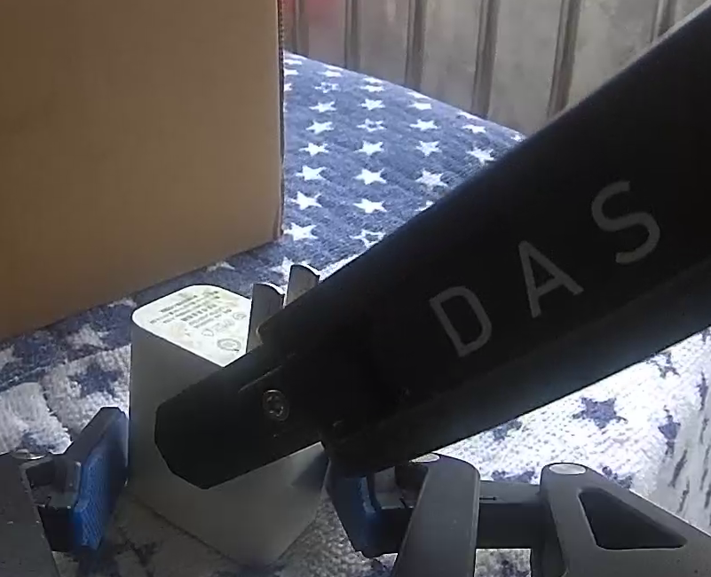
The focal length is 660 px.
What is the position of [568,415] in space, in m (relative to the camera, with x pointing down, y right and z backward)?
(0.036, 0.063, -0.187)

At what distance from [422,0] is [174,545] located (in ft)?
3.640

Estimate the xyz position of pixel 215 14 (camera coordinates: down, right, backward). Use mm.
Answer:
(-77, -37, -174)

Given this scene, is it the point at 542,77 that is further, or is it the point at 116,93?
the point at 542,77

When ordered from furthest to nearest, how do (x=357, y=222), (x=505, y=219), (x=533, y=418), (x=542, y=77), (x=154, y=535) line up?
(x=542, y=77) > (x=357, y=222) > (x=533, y=418) > (x=154, y=535) > (x=505, y=219)

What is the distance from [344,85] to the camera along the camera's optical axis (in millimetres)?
443

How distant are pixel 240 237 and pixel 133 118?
0.064 m

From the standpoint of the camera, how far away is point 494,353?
65 millimetres

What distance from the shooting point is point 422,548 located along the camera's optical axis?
0.080m

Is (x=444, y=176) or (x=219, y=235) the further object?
(x=444, y=176)

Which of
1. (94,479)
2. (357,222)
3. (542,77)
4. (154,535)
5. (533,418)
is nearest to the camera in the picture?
(94,479)

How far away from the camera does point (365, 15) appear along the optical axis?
118.1cm

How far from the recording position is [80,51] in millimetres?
152

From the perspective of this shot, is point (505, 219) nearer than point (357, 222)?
Yes

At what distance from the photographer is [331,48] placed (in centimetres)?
125.6

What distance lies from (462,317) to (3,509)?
0.213 feet

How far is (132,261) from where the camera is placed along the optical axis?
0.651ft

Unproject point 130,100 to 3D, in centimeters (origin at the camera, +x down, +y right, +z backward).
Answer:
(-5.2, -6.0, -17.0)

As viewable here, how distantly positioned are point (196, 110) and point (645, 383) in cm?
16.3

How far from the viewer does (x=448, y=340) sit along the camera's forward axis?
6.8cm

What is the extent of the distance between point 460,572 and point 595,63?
998mm

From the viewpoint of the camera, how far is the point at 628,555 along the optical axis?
7.3 cm
